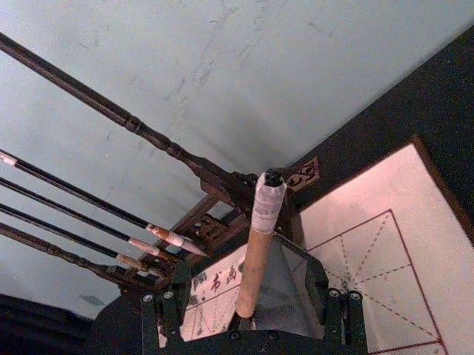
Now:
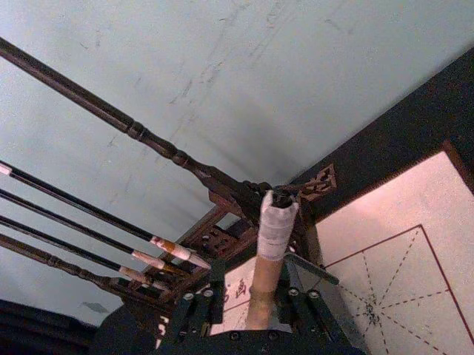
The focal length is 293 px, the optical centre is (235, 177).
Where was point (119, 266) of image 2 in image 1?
[116, 254]
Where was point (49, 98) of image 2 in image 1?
[49, 94]
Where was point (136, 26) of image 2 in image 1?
[132, 27]
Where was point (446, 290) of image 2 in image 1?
[409, 264]
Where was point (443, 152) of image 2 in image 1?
[411, 144]
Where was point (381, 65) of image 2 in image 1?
[359, 65]
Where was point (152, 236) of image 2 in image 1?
[147, 223]
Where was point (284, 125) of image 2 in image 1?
[272, 120]
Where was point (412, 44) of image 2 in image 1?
[388, 46]
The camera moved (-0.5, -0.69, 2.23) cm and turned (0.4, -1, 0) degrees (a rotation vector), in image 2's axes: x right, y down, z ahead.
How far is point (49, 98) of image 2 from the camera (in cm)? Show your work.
Match in image 1: (49, 94)
Lens distortion: small
With the camera's turn undone = (49, 94) rotated by (-0.4, 1, 0) degrees = (56, 97)
Parallax in x = 56 - 49 = 7 px, too small to triangulate
Depth ~ 34.0 cm
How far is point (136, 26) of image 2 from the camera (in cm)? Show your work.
Match in image 1: (132, 27)
Lens distortion: small
With the camera's turn undone = (132, 27) rotated by (-0.4, 1, 0) degrees = (138, 30)
Parallax in y = 30 - 26 = 4 px, too small to triangulate
Depth ~ 27.6 cm
